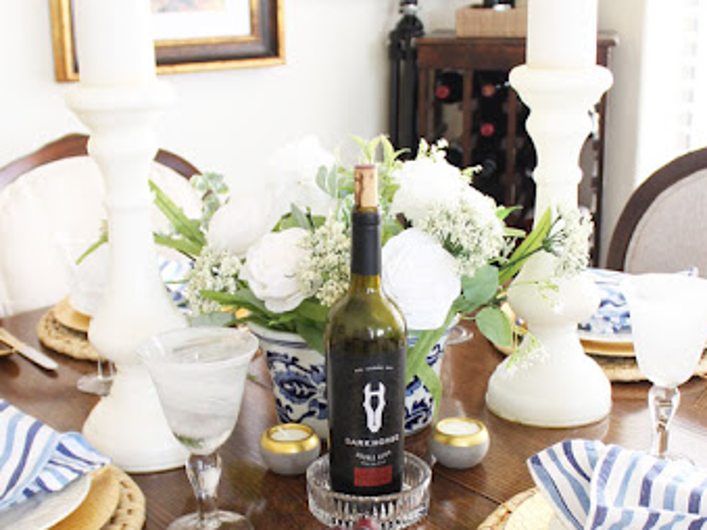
Prompt: closer one? the white flower bouquet near (313, 245) / pixel (616, 341)
Response: the white flower bouquet near (313, 245)

Prompt: Please tell me the depth of the wine bottle near (368, 366) as seen from the camera. I need it in meters.
Response: 1.53 meters

Prompt: Need depth of the white candlestick holder near (128, 276) from the camera. I need it in meters.
Response: 1.75 meters

Prompt: If I'm looking through this camera, how far away is pixel (451, 205) in meters?
Response: 1.62 meters

